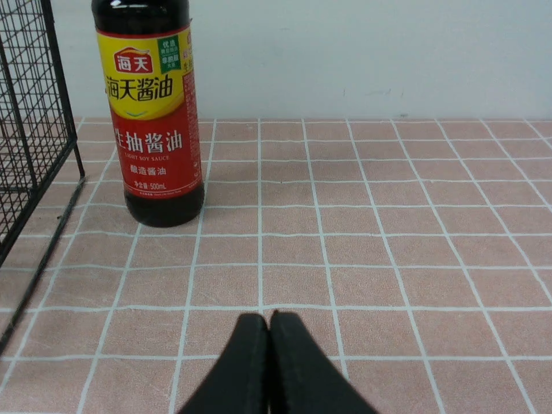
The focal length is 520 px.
### Point [124, 112] — depth, in inches?
13.5 in

### Given 60 in, is point [531, 22] nearer the camera than that? Reply YES or NO.
YES

### Compare the depth of point [334, 336] and point [447, 45]. Which is farther?
point [447, 45]

### Point [471, 290] is how far from the camera, in inches?
15.2 in

### Distance between point [124, 112] and point [447, 45] please
Report lengths in inches.
15.4 in

### For this image, determine the depth of point [321, 91]. Report lengths in inches.
24.0 in

